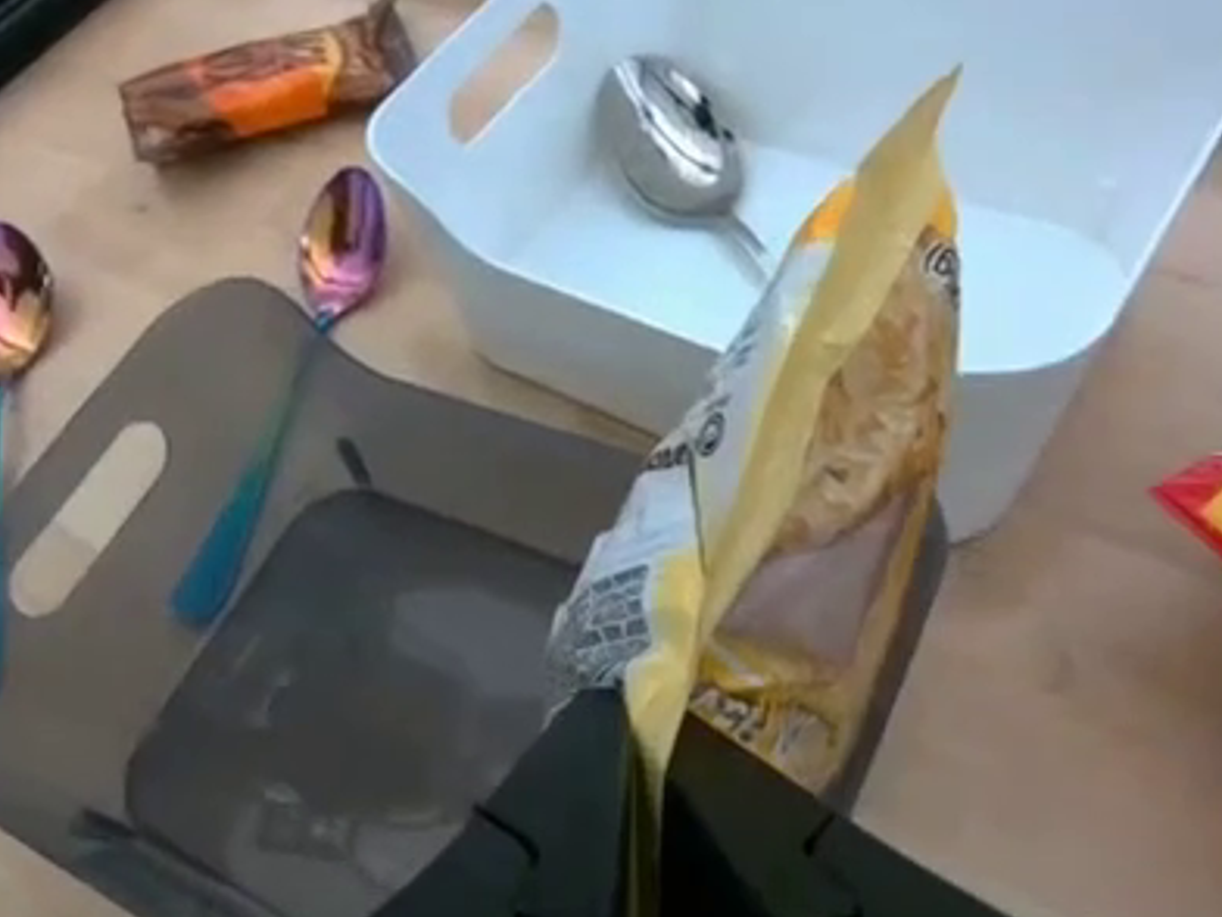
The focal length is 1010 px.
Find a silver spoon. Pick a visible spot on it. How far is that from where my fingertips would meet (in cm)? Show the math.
Where the fingertips would meet: at (616, 727), depth ≈ 10.9 cm
Silver spoon: at (671, 129), depth ≈ 33.1 cm
Ahead = object depth - fingertip depth = 33.1 - 10.9 = 22.2 cm
Right of the fingertips ≈ 4.0 cm
Down from the fingertips ≈ -15.9 cm
Straight-line distance = √(ahead² + right² + down²) = √(22.2² + 4.0² + (-15.9)²) = 27.6 cm
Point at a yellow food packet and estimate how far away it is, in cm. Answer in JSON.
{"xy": [796, 500], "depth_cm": 10.1}
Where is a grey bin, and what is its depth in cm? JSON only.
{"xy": [310, 690], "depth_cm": 28.2}
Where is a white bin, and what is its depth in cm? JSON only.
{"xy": [1077, 176], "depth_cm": 29.4}
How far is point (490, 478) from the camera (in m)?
0.308
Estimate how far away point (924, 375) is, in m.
0.105
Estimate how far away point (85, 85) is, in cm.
48.1
